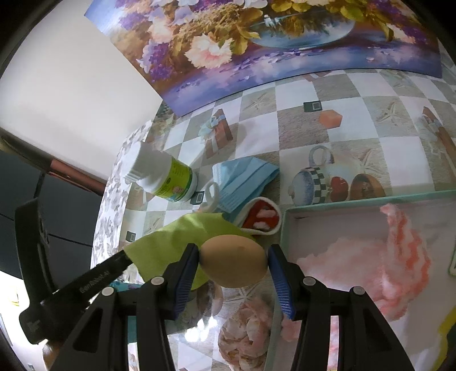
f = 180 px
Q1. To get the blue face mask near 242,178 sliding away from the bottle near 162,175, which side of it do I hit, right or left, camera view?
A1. left

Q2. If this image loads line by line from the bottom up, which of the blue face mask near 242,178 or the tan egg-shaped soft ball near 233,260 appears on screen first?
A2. the tan egg-shaped soft ball

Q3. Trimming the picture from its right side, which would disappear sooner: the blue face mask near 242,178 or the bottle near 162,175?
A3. the blue face mask

